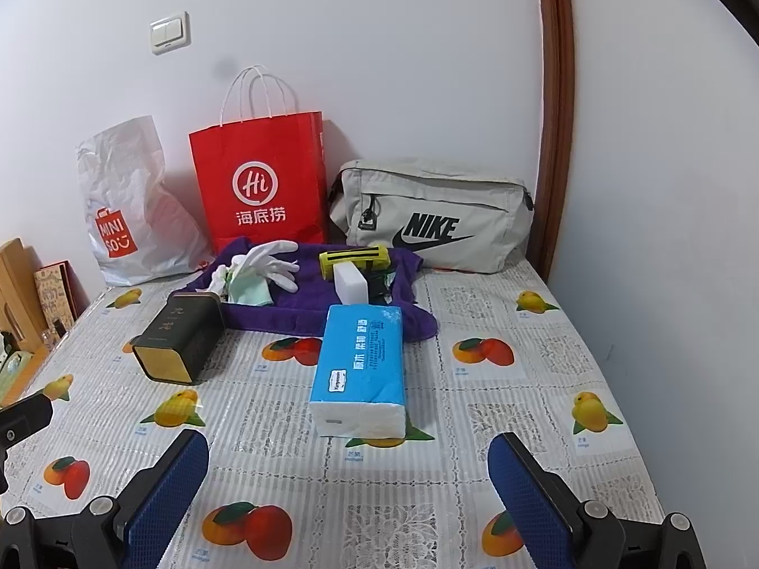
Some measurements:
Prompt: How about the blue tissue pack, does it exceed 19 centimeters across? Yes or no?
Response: no

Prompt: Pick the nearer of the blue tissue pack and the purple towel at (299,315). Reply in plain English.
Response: The blue tissue pack, it seems.

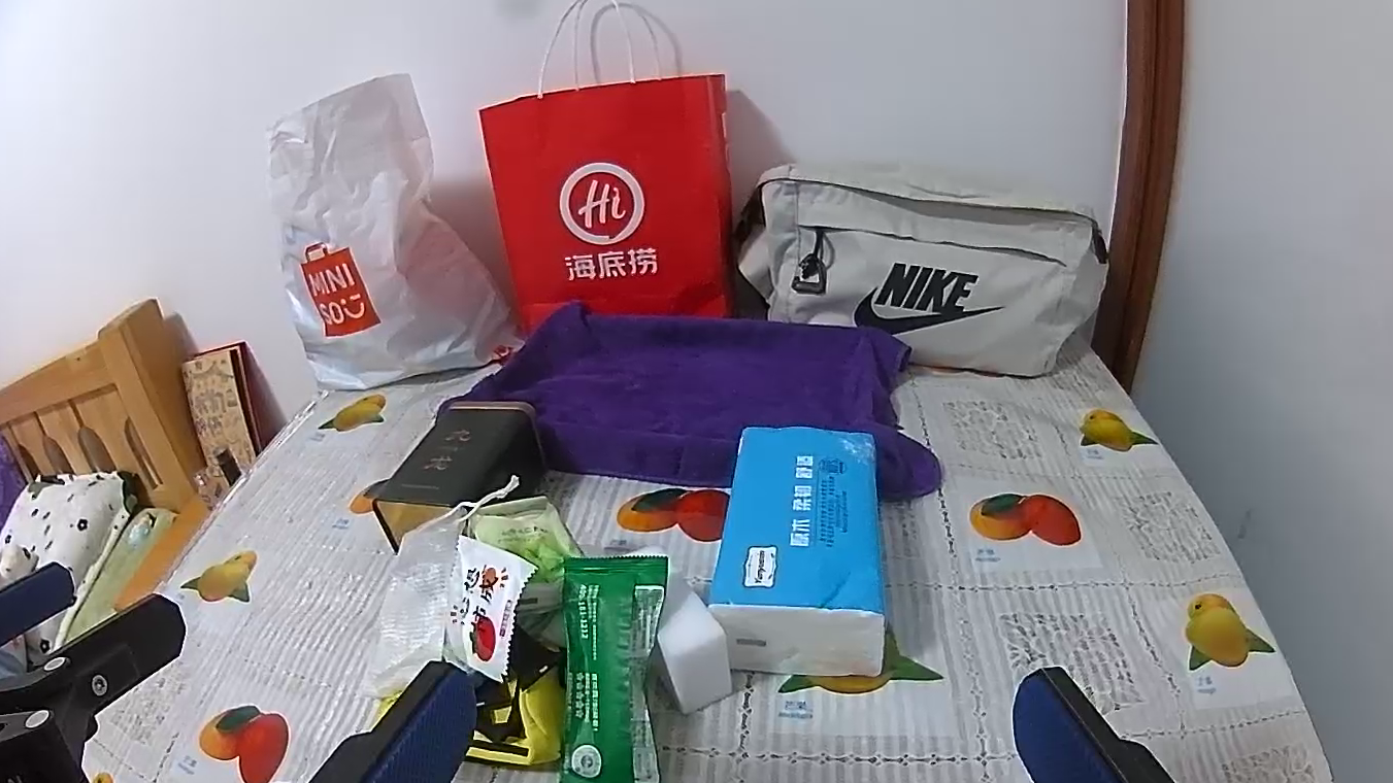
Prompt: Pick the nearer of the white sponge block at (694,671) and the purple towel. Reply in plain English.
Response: The white sponge block, it seems.

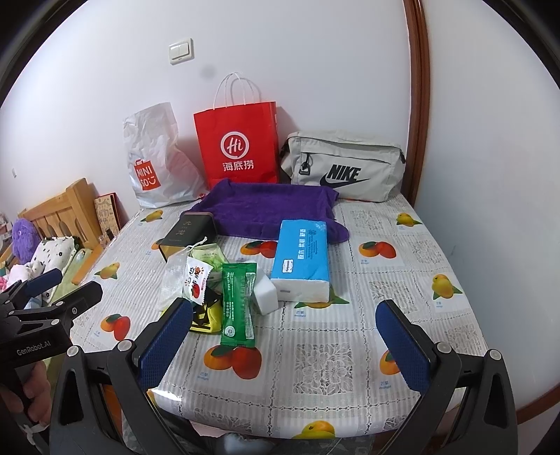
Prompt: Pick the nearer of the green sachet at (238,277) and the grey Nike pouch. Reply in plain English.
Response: The green sachet, it seems.

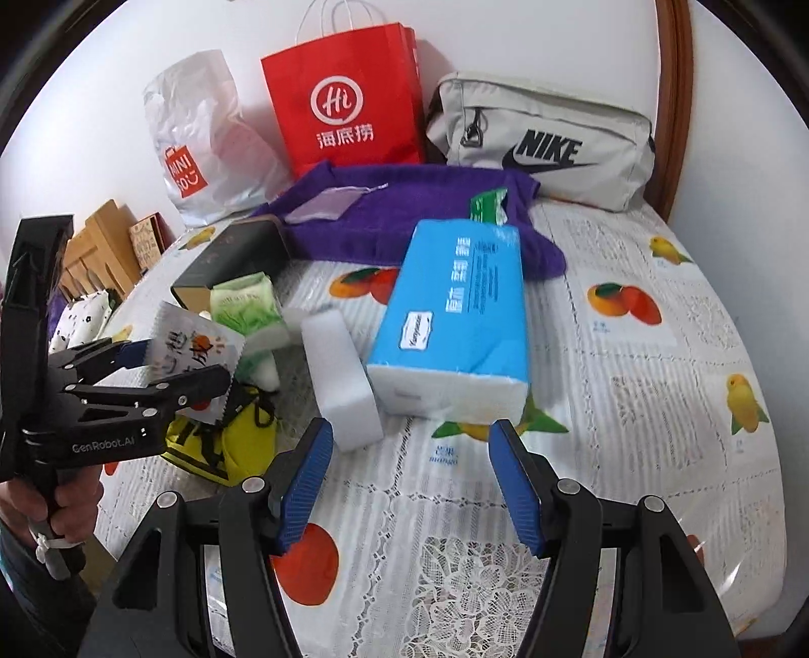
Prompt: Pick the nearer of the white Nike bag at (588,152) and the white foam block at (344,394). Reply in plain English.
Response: The white foam block, it seems.

